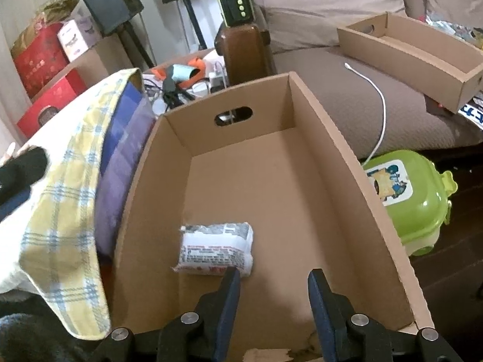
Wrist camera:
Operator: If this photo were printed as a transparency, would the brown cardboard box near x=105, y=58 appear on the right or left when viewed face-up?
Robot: left
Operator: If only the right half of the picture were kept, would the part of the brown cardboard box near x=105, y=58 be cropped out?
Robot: yes
